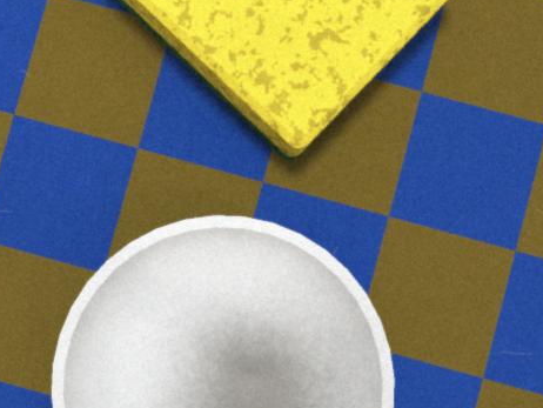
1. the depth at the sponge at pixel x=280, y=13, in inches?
5.2
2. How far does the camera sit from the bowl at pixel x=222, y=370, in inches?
5.7
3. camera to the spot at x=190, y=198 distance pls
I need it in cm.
15.2
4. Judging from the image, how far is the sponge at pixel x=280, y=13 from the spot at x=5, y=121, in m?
0.089
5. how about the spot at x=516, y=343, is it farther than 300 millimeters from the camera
No.
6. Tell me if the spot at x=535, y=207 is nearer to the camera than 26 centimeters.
Yes.
